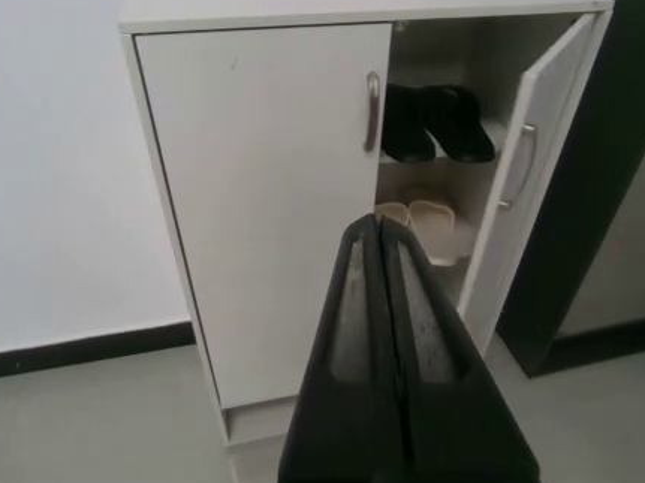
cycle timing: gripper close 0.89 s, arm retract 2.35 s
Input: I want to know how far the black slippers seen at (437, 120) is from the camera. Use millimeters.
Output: 758mm from the camera.
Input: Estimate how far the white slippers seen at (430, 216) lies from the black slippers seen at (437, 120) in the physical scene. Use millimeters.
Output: The distance is about 208mm.
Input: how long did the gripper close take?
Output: 0.89 s
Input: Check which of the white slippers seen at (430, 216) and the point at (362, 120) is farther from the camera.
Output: The white slippers seen at (430, 216), I'd say.
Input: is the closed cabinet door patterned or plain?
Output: It's plain white with no pattern, just a small faint mark near the top.
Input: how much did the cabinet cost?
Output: can't tell from the photo
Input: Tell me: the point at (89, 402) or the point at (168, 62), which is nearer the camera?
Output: The point at (168, 62) is closer.
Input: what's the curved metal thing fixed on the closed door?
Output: a door handle
